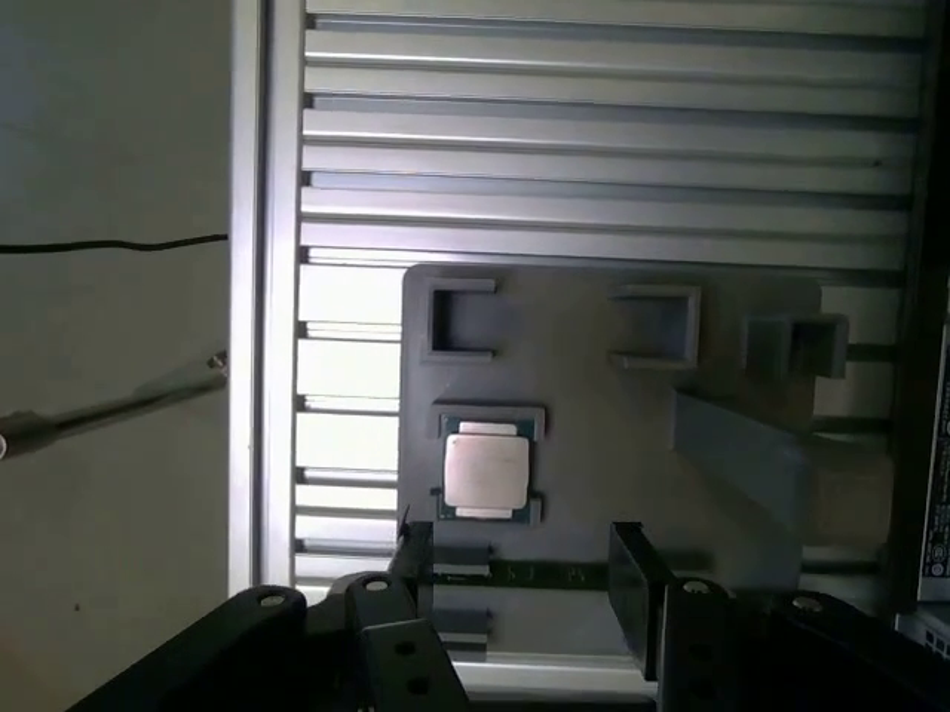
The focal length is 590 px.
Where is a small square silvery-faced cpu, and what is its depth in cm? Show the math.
Pixel: (486, 478)
Edge pixels: (486, 423), (486, 518)
Size in pixels = 518 - 423 = 95 px
Real size ≈ 4.9 cm
Distance from the camera = focal length × real size / size in pixels = 590 × 4.9 / 95 = 30.4 cm
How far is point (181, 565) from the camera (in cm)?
118.7
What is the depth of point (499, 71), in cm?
30.1
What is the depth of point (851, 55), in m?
0.297
